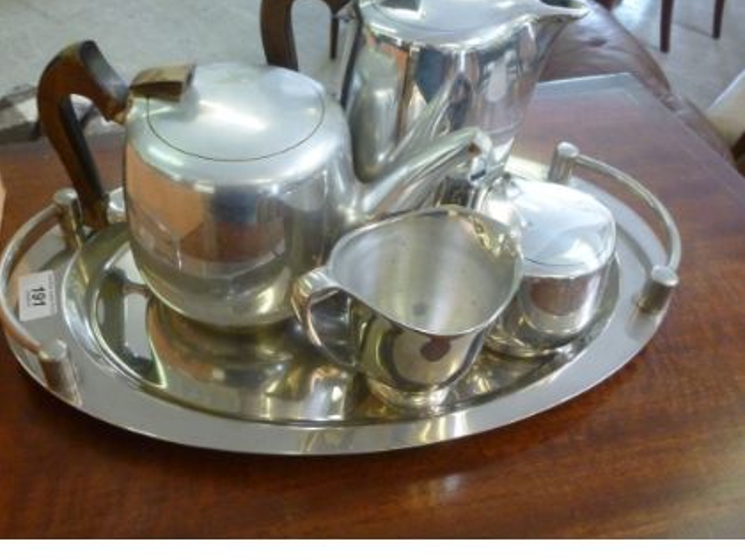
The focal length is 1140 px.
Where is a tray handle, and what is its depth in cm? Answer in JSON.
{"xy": [0, 286], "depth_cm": 77.0}
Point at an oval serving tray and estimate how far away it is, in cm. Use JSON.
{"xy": [277, 362], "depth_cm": 76.8}
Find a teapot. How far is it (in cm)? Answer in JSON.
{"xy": [229, 176], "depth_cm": 66.7}
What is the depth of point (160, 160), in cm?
67.7
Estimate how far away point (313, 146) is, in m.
0.690
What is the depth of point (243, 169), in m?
0.670
